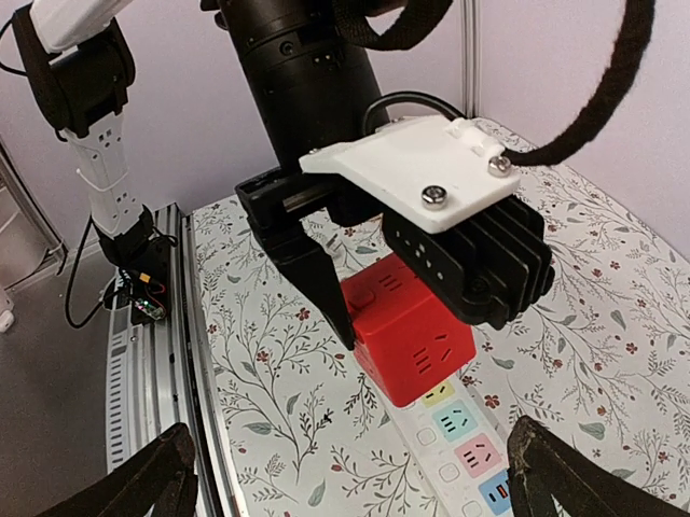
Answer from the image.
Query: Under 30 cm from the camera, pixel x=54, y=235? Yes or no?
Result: No
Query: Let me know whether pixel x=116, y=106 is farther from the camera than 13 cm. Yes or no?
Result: Yes
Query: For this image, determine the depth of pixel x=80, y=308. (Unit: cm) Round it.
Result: About 54 cm
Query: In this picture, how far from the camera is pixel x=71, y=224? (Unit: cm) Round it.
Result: About 63 cm
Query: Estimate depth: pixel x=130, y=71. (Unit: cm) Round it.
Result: About 29 cm
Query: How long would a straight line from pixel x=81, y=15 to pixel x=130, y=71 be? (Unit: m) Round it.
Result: About 0.12 m
